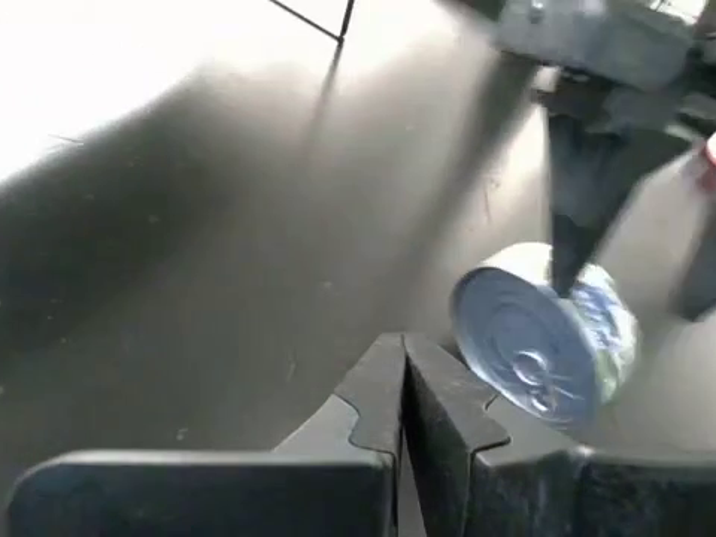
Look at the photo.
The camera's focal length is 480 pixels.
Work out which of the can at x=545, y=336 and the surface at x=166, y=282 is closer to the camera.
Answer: the can at x=545, y=336
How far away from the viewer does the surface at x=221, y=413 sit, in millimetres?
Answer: 220 mm
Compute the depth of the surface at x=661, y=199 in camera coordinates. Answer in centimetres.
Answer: 42.3 cm
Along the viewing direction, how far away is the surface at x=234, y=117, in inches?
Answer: 13.7 in
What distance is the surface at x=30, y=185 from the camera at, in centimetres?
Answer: 26.9 cm
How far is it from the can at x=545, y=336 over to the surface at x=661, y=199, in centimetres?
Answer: 30.3 cm
